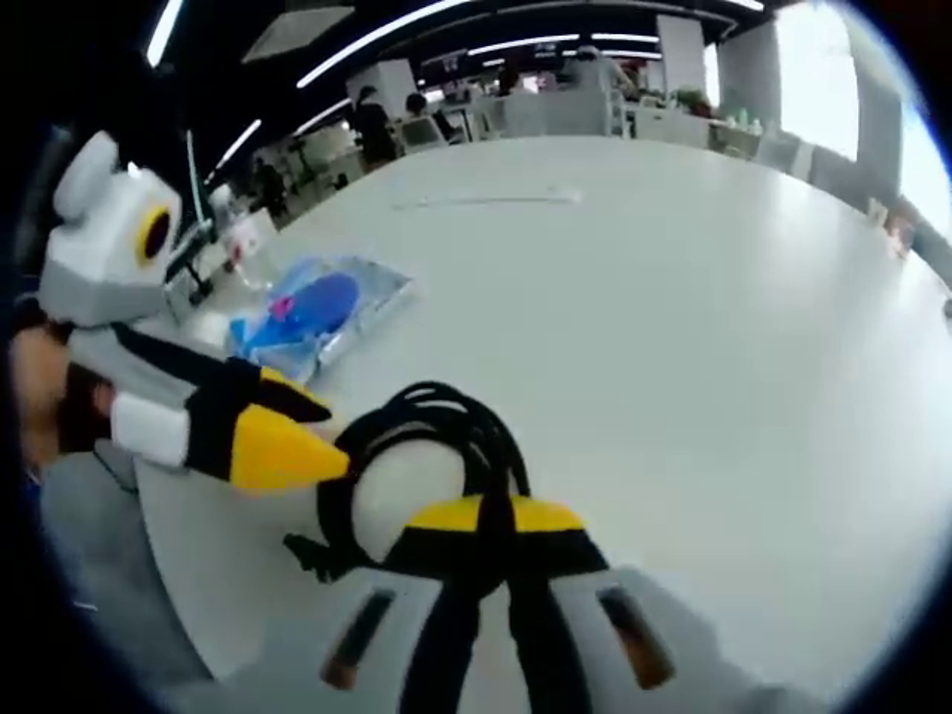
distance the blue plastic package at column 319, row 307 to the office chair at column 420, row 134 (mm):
2886
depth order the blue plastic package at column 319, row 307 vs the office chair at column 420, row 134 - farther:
office chair
